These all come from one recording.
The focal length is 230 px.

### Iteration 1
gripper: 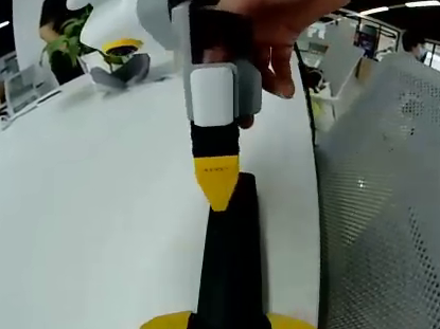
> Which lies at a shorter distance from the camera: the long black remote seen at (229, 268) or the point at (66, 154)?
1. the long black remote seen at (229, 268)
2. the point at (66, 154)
1

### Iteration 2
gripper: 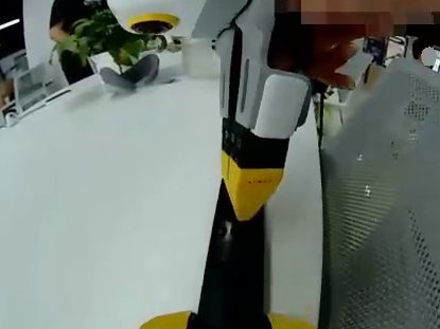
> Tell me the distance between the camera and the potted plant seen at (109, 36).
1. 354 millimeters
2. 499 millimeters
2
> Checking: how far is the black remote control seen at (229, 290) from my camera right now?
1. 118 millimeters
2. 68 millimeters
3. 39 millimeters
1
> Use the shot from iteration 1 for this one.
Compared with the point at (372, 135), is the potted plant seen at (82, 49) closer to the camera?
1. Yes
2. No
2
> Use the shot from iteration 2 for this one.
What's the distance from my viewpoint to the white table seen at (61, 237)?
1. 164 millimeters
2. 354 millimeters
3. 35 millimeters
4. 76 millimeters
1

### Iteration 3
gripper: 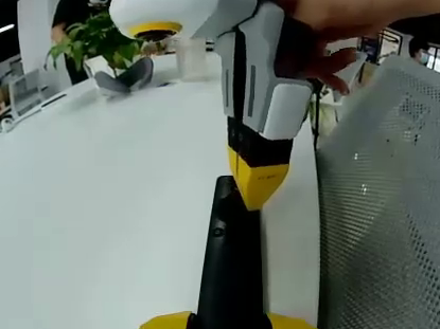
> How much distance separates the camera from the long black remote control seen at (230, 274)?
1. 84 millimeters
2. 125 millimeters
2
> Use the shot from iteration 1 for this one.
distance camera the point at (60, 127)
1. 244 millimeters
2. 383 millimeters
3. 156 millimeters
2
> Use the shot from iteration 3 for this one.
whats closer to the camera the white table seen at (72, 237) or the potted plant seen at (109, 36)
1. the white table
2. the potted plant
1
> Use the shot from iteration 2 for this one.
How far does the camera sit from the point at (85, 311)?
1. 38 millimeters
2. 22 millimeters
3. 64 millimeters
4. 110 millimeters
4
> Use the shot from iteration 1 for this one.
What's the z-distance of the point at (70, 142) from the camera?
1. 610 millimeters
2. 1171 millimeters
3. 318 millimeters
3
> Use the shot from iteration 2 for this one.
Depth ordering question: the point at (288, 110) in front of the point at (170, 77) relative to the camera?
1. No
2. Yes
2
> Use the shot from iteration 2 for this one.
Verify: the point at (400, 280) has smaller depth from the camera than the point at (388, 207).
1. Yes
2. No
1
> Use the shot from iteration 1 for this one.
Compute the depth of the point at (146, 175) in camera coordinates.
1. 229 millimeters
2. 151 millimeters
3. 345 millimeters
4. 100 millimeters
1
